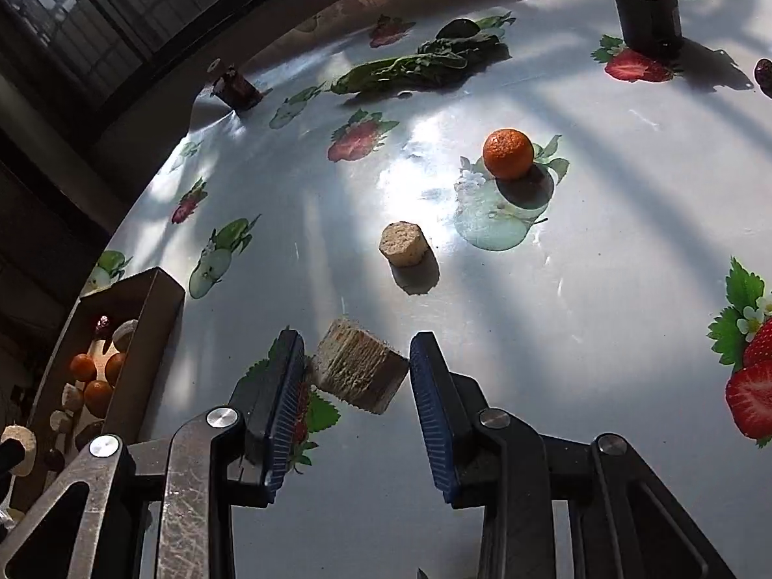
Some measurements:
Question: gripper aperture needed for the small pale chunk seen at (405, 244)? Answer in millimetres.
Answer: 26 mm

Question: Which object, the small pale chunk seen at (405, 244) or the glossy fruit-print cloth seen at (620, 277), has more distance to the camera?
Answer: The small pale chunk is farther.

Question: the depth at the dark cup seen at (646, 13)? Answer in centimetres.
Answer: Its depth is about 20.9 cm.

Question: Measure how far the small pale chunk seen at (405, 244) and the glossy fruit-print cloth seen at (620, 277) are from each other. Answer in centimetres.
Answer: About 11.9 cm apart.

